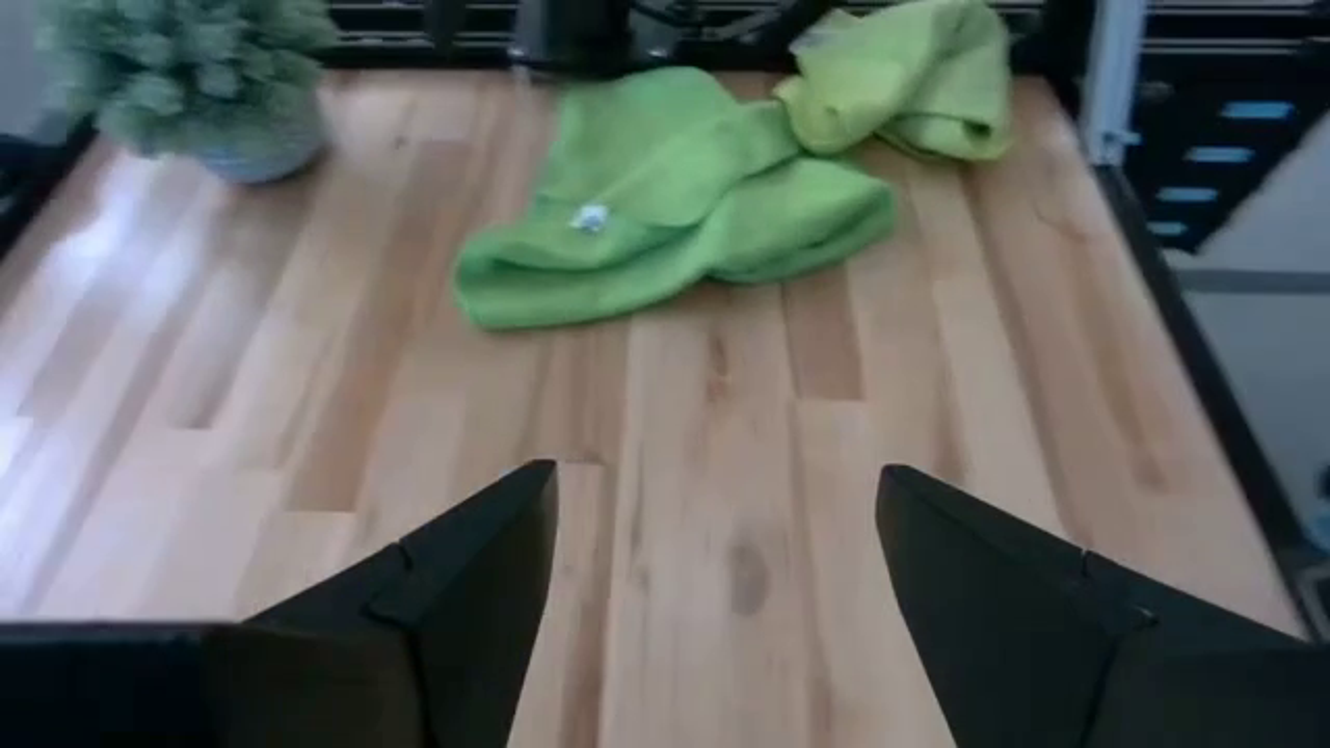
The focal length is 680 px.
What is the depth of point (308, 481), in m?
0.345
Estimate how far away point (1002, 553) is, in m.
0.074
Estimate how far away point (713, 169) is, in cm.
42.7
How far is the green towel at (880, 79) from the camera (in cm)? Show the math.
True size ≈ 14.9 cm
Endpoints: (788, 79), (1008, 79)
Apparent size = 1008 - 788 = 220 px
Distance from the camera = focal length × true size / apparent size = 680 × 14.9 / 220 = 46.1 cm
